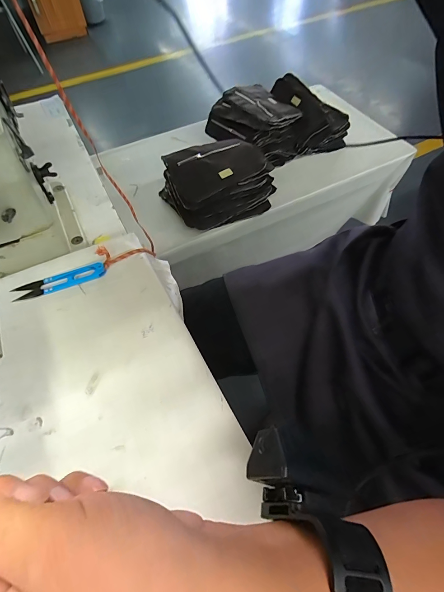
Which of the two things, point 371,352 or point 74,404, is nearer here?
point 74,404

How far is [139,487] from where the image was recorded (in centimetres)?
24.8

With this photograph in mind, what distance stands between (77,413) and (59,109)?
0.636 meters

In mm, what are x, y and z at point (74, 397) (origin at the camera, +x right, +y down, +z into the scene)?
(-136, 93, 293)

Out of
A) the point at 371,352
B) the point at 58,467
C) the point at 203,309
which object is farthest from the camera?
the point at 203,309

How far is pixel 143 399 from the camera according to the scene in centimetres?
29.1

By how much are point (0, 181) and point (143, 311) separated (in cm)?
18.4

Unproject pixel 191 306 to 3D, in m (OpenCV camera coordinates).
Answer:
(-0.048, 0.016, 0.501)

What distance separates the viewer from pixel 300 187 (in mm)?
804

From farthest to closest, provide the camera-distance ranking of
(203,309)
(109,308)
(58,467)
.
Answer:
(203,309)
(109,308)
(58,467)

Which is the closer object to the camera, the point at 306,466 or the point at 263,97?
the point at 306,466

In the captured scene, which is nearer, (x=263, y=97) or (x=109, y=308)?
(x=109, y=308)

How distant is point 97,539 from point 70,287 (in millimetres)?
286

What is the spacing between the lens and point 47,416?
0.284 m

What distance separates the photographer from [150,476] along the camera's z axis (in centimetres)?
25.2

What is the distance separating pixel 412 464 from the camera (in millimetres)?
355

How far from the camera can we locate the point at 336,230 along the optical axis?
982 mm

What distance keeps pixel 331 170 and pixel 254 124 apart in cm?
24.1

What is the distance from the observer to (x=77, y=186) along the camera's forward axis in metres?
0.554

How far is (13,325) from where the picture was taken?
13.08 inches

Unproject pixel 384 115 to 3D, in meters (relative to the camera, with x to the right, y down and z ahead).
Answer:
(1.050, -1.166, 2.001)

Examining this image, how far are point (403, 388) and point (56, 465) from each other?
374 mm

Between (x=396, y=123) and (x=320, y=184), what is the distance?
1.664m
